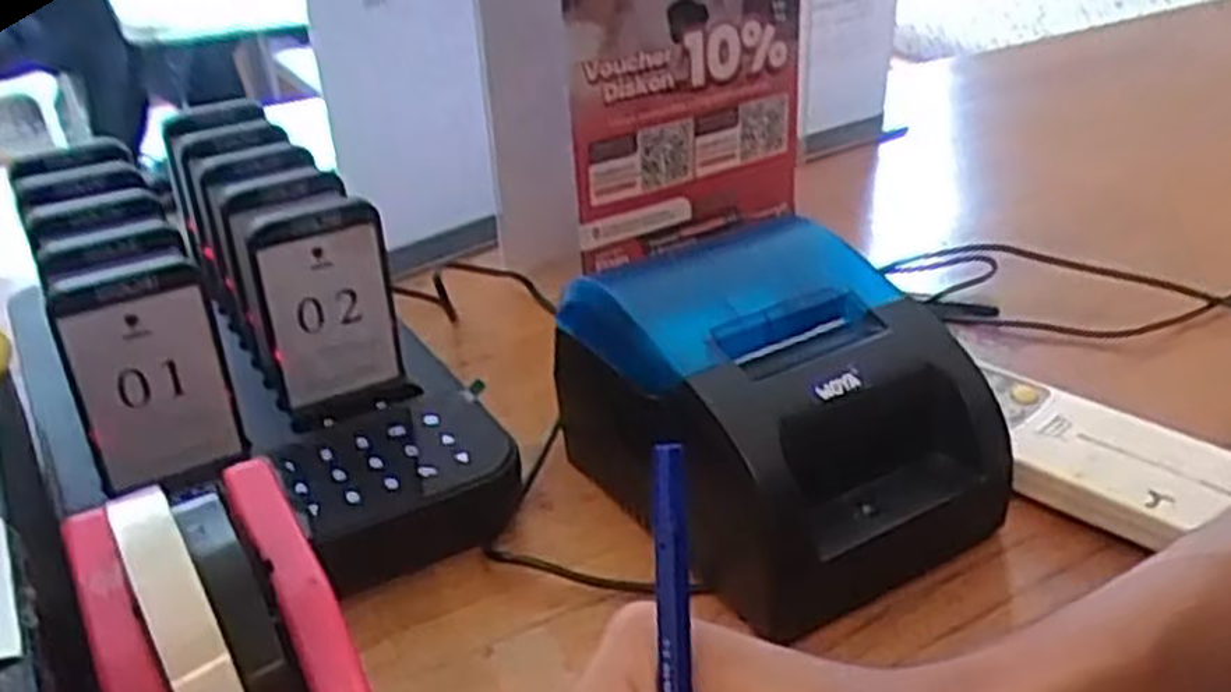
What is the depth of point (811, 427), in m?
0.356
